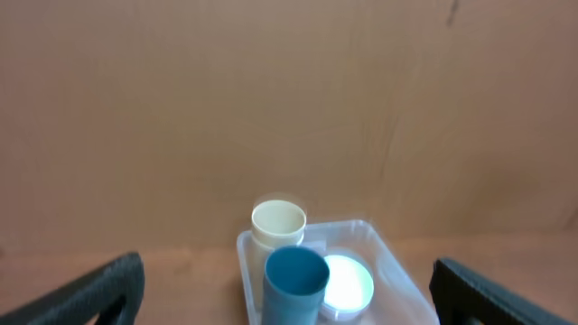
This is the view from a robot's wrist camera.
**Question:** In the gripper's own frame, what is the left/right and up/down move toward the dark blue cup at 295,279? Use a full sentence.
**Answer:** In gripper coordinates, pointing the fingers straight at the dark blue cup at 295,279 calls for a shift of 0.009 metres right and 0.290 metres down.

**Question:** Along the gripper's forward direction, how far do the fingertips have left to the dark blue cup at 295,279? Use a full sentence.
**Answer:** In the pointing direction, the distance still to close between the jaws and the dark blue cup at 295,279 is 0.258 metres.

